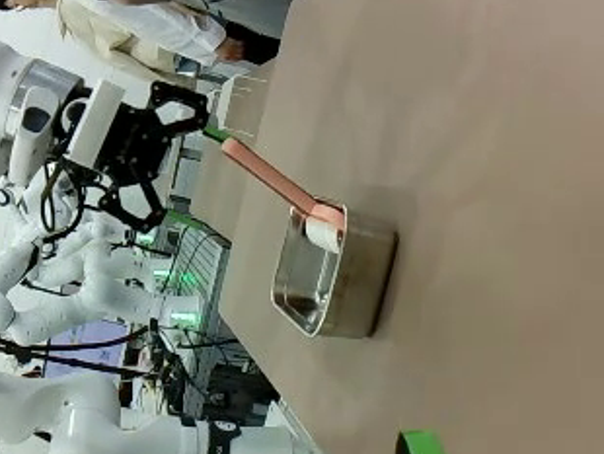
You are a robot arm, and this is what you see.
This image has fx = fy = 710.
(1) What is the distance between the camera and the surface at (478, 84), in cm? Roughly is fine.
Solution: 57 centimeters.
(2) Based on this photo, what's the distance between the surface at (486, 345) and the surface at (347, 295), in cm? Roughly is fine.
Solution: 17 centimeters.
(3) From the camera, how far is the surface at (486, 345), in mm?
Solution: 476 millimeters.
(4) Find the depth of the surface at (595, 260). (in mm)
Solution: 393 millimeters.
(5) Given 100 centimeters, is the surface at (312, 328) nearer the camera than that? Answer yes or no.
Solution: Yes.
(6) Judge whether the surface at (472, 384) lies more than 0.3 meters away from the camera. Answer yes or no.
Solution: Yes.
